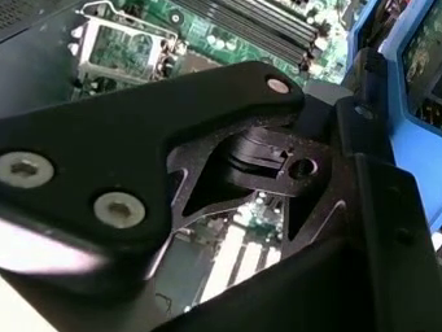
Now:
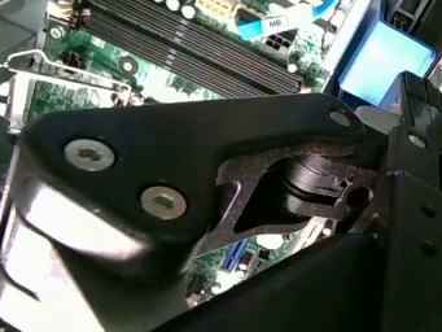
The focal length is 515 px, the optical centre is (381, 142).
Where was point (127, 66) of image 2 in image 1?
[175, 18]
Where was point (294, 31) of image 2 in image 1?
out of view
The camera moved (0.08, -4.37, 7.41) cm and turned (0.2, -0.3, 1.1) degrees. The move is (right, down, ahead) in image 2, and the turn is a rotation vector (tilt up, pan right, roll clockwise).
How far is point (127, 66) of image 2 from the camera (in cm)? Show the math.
In image 1: (175, 18)
Lens distortion: small
With the camera's turn undone = (175, 18) rotated by (-0.2, 0.3, -1.1) degrees = (176, 24)
Disparity in x = 176 − 127 = 49 px
Pixels from centre = 176 − 381 = -205 px
Depth = (focal length × move right − pixels from centre × move ahead) ÷ disparity = (515 × 0.08 − (-205) × 7.41) ÷ 49 = (41.2 − (-1519.05)) ÷ 49 = 1560.25 ÷ 49 = 31.8 cm
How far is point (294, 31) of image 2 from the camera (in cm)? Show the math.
In image 1: out of view, so can't triangulate
Depth ≈ 30.4 cm
